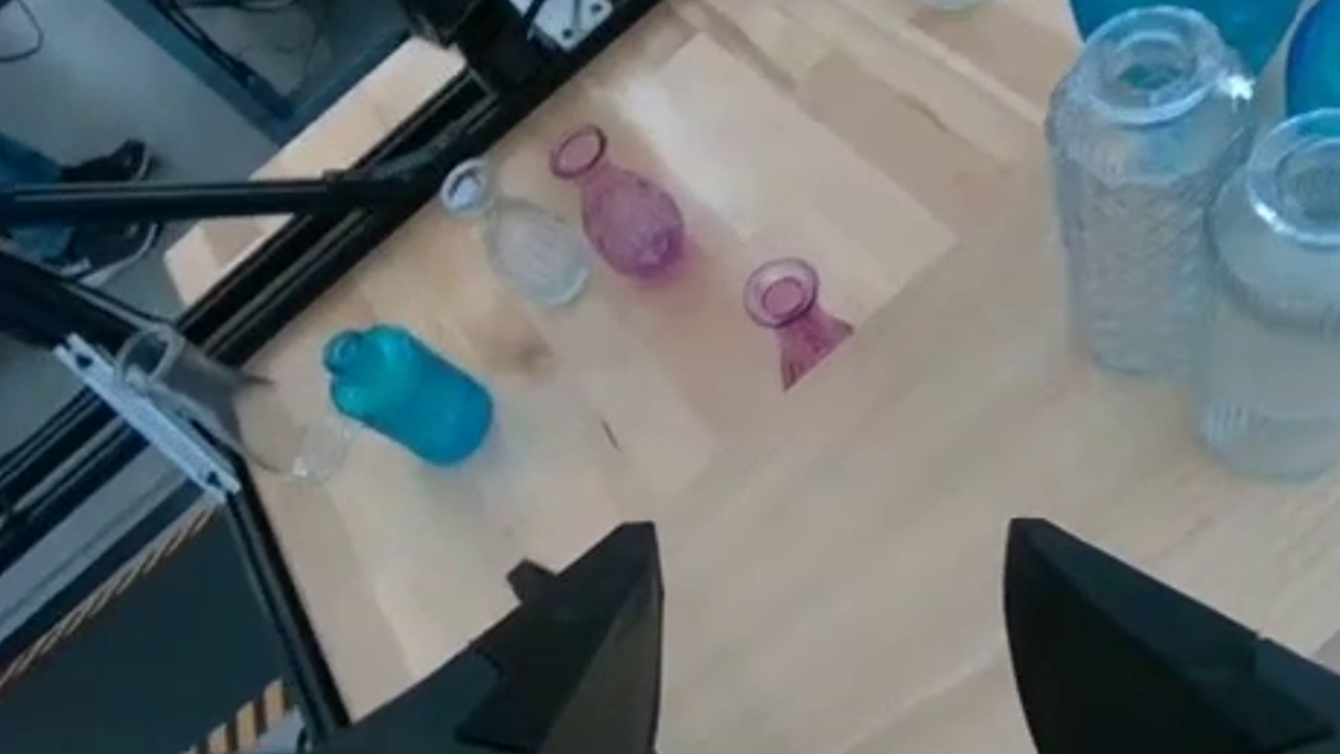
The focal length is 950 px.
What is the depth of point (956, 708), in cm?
31.7
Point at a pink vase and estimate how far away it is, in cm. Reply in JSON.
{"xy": [627, 208], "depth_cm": 57.9}
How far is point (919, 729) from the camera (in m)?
0.32
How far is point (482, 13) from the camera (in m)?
0.70
